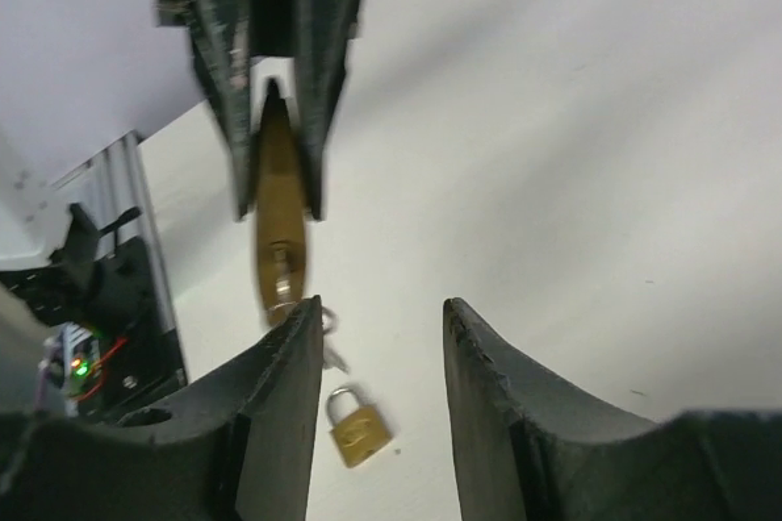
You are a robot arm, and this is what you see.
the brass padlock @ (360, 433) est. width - 4cm
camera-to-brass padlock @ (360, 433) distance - 41cm
